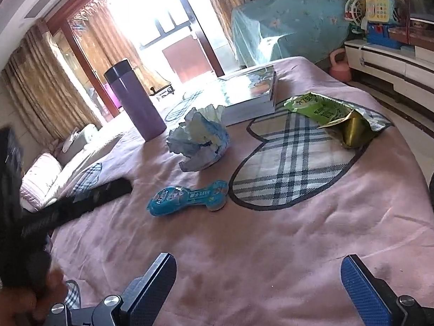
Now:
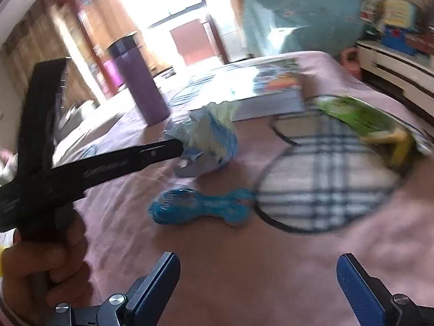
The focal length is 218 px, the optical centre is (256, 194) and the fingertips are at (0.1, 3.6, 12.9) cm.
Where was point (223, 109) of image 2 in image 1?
[211, 113]
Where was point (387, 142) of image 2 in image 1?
[342, 127]
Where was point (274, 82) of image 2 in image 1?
[252, 90]
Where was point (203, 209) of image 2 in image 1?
[190, 200]
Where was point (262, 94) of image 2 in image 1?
[240, 101]
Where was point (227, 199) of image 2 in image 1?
[209, 190]
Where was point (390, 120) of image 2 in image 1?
[344, 107]
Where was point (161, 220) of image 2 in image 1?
[157, 212]
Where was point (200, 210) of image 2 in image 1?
[187, 201]
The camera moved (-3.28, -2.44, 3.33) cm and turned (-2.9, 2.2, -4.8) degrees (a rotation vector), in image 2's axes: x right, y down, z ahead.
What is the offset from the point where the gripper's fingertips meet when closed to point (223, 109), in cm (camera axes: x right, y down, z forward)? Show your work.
In image 1: (211, 113)
Lens distortion: too large to triangulate
Estimated depth ≈ 19.0 cm
Right of the camera ≈ -3.1 cm
Down from the camera ≈ -7.9 cm
From the fingertips = (right, down, depth) - fingertips = (-3.1, -7.9, 19.0) - (0.1, 3.6, 12.9) = (-3.2, -11.5, 6.1) cm
Between the fingers? no
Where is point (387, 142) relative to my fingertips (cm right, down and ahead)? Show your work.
In image 1: (342, 127)
Lens distortion: too large to triangulate
Estimated depth ≈ 15.6 cm
Right of the camera ≈ 11.1 cm
Down from the camera ≈ -4.4 cm
From the fingertips = (right, down, depth) - fingertips = (11.1, -4.4, 15.6) - (0.1, 3.6, 12.9) = (11.0, -8.0, 2.7) cm
Between the fingers? no
